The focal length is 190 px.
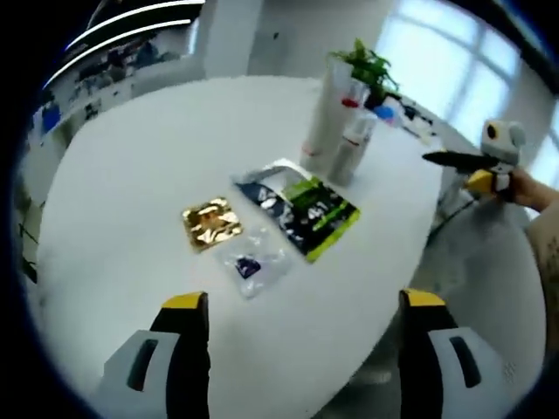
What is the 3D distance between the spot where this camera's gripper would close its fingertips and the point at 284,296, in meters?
0.054

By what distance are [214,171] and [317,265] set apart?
204mm

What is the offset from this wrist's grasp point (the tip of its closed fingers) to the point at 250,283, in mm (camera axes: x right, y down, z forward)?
(-43, 17, 45)

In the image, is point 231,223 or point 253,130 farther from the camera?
point 253,130

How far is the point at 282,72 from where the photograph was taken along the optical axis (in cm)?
226.3

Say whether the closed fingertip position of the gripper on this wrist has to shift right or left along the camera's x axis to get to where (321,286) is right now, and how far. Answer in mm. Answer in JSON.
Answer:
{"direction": "right", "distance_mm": 29}

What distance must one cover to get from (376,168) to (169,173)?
407mm

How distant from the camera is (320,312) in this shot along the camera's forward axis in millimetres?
165

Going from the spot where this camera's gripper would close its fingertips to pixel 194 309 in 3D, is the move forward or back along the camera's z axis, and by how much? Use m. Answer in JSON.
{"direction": "back", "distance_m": 0.045}

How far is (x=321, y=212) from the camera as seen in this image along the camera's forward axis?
24.7cm

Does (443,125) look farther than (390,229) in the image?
Yes

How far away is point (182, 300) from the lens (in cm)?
8.4

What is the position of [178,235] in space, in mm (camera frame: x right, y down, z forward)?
(-135, 24, 181)

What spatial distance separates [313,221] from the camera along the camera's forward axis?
234 millimetres

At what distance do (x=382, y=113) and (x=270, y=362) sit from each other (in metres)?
1.007

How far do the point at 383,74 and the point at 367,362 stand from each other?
111.5 centimetres

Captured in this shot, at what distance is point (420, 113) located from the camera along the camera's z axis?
1098 millimetres

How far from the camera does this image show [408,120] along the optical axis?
888mm

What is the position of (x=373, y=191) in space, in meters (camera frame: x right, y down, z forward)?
(0.140, -0.042, 0.318)

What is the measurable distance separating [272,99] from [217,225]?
556 millimetres

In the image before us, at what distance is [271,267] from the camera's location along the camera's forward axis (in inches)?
7.30

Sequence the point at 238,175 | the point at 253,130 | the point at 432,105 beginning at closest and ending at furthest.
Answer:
1. the point at 238,175
2. the point at 253,130
3. the point at 432,105

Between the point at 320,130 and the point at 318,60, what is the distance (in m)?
2.594

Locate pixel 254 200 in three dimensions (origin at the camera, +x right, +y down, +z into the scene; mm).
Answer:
(-54, -19, 235)

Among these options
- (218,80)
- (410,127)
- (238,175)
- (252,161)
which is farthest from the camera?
(410,127)

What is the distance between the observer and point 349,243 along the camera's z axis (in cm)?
22.9

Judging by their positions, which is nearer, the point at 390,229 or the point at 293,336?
the point at 293,336
